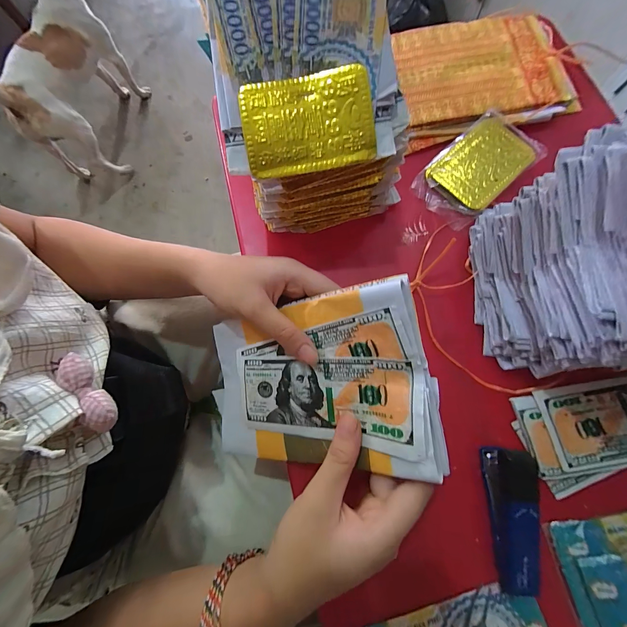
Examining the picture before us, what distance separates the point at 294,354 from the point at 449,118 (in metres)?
0.309

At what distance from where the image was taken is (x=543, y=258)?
217 mm

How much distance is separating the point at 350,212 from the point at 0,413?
288 millimetres

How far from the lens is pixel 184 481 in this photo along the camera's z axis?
0.329 metres

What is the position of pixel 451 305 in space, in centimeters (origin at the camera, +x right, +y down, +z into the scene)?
(13.3, -0.7, 28.1)

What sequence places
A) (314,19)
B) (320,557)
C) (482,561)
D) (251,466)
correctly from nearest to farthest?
(320,557), (314,19), (482,561), (251,466)

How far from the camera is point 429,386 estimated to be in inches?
7.14

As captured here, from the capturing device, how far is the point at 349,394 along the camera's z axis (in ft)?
0.691

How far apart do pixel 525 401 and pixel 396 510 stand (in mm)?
154

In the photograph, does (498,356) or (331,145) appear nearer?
(331,145)

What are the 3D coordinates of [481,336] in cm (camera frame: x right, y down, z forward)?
(15.6, 2.2, 27.1)

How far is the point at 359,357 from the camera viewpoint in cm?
20.4

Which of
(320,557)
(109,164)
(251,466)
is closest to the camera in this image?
(320,557)

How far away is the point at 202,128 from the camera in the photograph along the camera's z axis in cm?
99.2

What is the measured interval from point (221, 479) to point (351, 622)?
6.90 inches

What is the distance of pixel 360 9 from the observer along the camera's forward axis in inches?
7.70

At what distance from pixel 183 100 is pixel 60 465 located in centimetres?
124.3

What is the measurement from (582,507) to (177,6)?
5.995 ft

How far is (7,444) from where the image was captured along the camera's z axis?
0.148m

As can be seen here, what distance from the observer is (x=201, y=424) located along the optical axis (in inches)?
16.10

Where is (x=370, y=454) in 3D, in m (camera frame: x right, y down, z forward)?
(0.039, 0.096, 0.200)

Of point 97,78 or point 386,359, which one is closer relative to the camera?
point 386,359

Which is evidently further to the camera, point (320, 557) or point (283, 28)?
point (283, 28)
